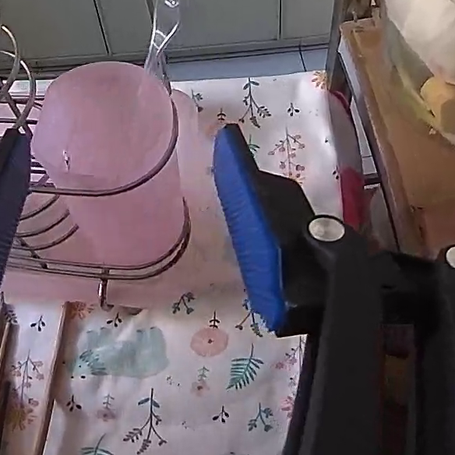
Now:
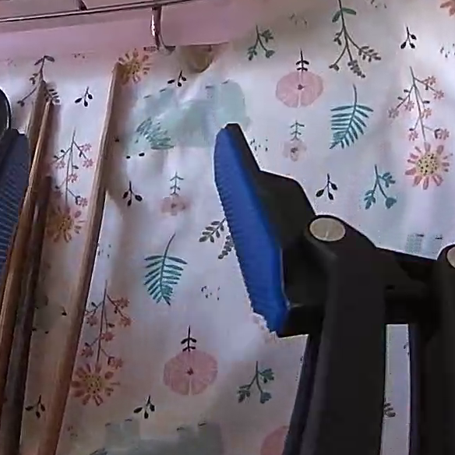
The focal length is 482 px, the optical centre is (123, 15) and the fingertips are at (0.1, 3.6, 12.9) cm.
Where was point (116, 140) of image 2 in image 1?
[63, 362]
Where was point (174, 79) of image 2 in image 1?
[112, 320]
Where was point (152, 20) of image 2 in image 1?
[99, 286]
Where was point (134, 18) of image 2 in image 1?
[84, 281]
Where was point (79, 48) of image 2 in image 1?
[37, 291]
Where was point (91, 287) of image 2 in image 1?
out of view
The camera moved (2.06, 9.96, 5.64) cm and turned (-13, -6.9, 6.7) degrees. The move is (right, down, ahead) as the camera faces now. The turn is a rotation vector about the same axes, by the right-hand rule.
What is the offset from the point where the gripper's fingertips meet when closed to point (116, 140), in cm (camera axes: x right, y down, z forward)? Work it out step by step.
Same point in image 1: (63, 362)
Lens distortion: too large to triangulate
Depth ≈ 23.7 cm
Right of the camera ≈ -0.4 cm
Down from the camera ≈ 6.3 cm
Offset = (right, down, depth) - fingertips = (-0.4, 6.3, 23.7) - (0.1, 3.6, 12.9) = (-0.5, 2.7, 10.8) cm
Would closing now pinch that exact spot? no
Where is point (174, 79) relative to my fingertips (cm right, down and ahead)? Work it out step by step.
Same point in image 1: (112, 320)
Lens distortion: too large to triangulate
Depth ≈ 25.1 cm
Right of the camera = (x - centre x) * depth / focal length = (174 - 123) * 25.1 / 482 = 2.7 cm
Down from the camera = (y - centre y) * depth / focal length = (79 - 15) * 25.1 / 482 = 3.3 cm
Offset = (right, down, depth) - fingertips = (2.7, 3.3, 25.1) - (0.1, 3.6, 12.9) = (2.6, -0.3, 12.2) cm
Would closing now pinch that exact spot? no
